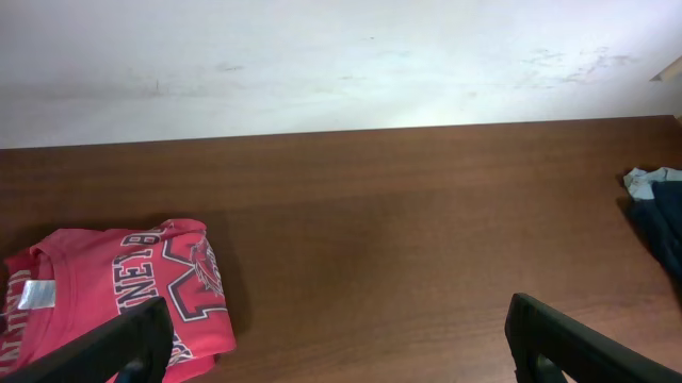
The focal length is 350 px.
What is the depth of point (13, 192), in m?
0.552
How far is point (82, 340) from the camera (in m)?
0.068
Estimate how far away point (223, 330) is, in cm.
46.2
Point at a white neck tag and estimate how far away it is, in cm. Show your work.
Position in the image: (32, 295)
Edges: (36, 280), (36, 309)
Apparent size = 309 − 280 = 29 px
Physical size ≈ 3.3 cm
Distance from the camera = focal length × physical size / apparent size = 350 × 3.3 / 29 = 39.8 cm
